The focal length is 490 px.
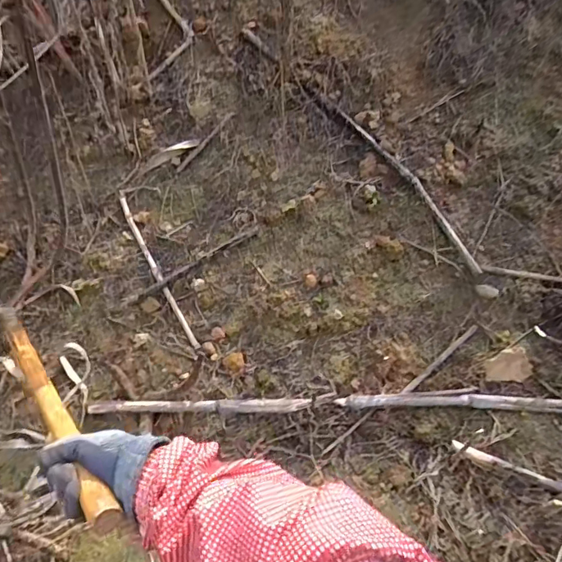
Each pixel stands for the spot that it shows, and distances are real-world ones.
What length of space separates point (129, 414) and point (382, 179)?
59.0 cm

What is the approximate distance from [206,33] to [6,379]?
2.423 feet

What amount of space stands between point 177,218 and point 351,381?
0.435 metres

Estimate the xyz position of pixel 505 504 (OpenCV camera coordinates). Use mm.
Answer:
(329, 328, 727)

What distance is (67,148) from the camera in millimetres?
996

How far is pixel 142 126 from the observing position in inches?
38.11

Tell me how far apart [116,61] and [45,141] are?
22.5 centimetres

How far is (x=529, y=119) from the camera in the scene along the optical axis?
0.898m

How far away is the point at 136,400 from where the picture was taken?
77.7 centimetres

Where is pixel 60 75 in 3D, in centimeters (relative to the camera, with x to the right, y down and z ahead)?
(-45.6, -42.4, 102.3)

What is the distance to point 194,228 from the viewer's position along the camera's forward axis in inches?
36.39

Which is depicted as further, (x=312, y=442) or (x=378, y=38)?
(x=378, y=38)

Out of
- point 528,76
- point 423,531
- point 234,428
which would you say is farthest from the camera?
point 528,76

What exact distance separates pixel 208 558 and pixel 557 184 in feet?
2.644

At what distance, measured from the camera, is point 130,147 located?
968mm

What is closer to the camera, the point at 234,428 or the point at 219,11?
the point at 234,428

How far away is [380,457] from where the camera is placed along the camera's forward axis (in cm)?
77.2

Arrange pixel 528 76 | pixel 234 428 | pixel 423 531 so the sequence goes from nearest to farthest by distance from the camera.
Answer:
pixel 423 531, pixel 234 428, pixel 528 76

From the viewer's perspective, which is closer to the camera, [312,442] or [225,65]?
[312,442]

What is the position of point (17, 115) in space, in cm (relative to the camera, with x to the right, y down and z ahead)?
(-55.1, -34.7, 103.5)

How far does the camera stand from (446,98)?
3.039 ft

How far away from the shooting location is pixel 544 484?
2.385 ft

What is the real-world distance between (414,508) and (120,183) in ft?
2.514
